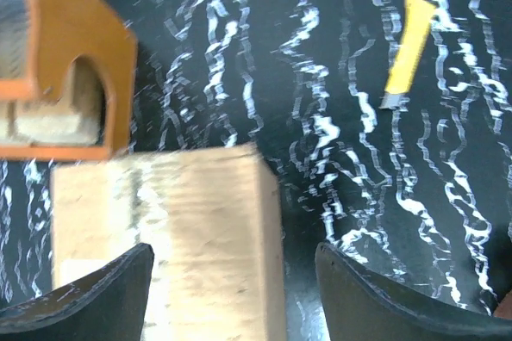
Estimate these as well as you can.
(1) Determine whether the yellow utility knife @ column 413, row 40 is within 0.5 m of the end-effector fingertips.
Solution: Yes
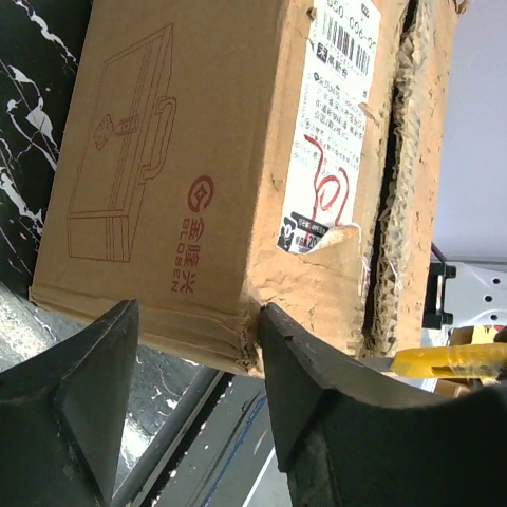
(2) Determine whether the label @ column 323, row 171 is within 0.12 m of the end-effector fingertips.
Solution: Yes
